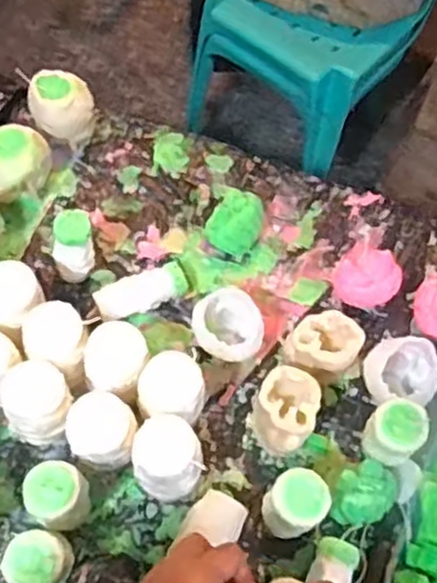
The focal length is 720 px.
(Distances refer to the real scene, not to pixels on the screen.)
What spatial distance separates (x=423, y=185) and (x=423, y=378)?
0.906 meters

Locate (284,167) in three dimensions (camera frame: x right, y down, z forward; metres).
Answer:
(0.082, -0.155, 0.893)

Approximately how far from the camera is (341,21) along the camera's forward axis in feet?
4.543

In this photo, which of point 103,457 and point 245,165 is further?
point 245,165

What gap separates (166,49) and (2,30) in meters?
0.430

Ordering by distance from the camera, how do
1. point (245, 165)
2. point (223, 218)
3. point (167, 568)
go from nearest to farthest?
1. point (167, 568)
2. point (223, 218)
3. point (245, 165)

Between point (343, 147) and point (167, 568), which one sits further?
point (343, 147)

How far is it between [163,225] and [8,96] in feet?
0.932

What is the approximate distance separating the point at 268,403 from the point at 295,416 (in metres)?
0.028

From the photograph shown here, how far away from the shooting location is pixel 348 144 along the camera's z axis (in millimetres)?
1755

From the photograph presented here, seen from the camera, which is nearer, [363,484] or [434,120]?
[363,484]

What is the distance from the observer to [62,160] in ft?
2.904

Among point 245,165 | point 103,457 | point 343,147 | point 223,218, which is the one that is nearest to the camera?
point 103,457

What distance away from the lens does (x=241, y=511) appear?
2.320ft

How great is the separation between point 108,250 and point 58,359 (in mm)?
189

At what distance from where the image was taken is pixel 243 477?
2.451ft

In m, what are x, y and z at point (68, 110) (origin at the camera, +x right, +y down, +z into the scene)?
(-0.178, -0.214, 0.839)

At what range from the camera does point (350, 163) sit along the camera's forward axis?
175.1 cm

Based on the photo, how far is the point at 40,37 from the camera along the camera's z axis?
1.834 metres

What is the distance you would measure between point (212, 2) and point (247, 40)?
9.9cm

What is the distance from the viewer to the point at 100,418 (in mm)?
655

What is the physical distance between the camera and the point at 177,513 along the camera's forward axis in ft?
2.377

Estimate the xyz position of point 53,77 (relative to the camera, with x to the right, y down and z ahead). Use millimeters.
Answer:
(-196, -254, 842)
